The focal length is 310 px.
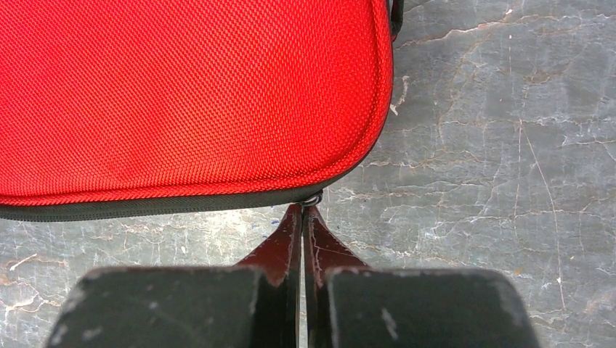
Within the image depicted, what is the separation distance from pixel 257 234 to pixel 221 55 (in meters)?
0.144

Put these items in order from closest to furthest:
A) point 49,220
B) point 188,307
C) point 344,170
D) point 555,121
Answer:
point 188,307 → point 344,170 → point 49,220 → point 555,121

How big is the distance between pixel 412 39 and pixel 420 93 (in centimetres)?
3.4

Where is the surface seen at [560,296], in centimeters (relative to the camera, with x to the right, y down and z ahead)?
(16.4, 7.9, 20.1)

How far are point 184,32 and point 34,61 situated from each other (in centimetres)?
7.2

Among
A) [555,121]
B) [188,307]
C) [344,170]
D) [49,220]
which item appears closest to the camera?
[188,307]

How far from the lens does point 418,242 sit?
212mm

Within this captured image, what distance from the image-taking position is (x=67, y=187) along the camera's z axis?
0.454 feet

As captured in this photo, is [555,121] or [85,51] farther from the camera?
[555,121]

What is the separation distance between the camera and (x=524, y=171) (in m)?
0.195

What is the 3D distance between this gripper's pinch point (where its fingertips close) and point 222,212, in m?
0.105

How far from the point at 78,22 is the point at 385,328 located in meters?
0.162

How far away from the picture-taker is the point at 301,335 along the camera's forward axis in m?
0.078

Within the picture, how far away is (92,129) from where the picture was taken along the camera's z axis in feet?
0.435

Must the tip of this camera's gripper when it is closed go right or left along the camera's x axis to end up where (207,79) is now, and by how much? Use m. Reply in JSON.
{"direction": "left", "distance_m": 0.036}

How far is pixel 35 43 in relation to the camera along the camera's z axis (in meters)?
0.133

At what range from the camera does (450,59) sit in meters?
0.194

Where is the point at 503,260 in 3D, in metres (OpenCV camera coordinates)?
(0.130, 0.056, 0.204)

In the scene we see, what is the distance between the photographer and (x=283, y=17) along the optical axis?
11.4cm

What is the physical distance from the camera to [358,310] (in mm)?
32

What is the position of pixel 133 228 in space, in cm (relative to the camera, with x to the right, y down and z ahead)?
(-13.8, 4.2, 24.9)

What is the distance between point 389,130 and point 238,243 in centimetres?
13.5

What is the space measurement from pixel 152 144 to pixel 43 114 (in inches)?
2.16

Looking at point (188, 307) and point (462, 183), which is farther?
point (462, 183)

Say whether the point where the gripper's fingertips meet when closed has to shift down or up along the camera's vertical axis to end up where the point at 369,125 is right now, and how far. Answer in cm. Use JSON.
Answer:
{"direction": "up", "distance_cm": 3.5}

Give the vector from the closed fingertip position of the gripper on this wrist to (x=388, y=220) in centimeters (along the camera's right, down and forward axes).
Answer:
(5.7, 1.4, 6.4)

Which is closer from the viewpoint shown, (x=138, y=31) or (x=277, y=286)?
(x=277, y=286)
